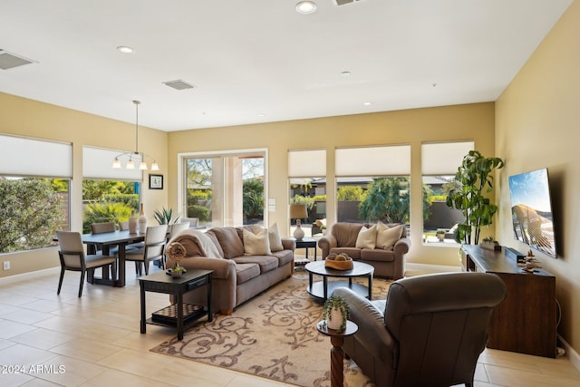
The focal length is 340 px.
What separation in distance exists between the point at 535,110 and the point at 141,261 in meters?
5.75

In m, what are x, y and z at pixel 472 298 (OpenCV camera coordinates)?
(1.09, 0.63, 2.00)

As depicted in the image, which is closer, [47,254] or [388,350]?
[388,350]

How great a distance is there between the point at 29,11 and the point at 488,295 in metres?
4.23

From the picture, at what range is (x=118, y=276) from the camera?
18.0 feet

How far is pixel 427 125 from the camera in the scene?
617cm

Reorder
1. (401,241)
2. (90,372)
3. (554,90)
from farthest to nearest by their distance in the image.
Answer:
(401,241) → (554,90) → (90,372)

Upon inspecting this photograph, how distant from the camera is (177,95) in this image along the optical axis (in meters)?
5.41

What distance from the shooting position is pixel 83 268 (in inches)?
183

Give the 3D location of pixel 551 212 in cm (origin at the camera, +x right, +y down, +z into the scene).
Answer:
(236, 17, 304)

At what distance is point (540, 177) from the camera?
3.27m

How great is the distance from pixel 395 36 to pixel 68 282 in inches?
230

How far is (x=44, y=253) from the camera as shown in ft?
19.2

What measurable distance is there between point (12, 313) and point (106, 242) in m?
1.26

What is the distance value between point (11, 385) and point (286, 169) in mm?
5541

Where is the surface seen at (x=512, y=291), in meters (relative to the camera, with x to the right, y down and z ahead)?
(2.04, 0.90, 3.09)

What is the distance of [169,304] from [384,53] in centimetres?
404

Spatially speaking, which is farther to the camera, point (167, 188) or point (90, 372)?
point (167, 188)

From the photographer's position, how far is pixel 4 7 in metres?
2.89

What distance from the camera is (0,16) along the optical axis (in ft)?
9.97

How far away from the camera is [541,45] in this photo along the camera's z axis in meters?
3.56

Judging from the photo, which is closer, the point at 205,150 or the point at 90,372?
the point at 90,372

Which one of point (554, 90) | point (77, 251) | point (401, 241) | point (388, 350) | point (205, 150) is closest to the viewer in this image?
point (388, 350)
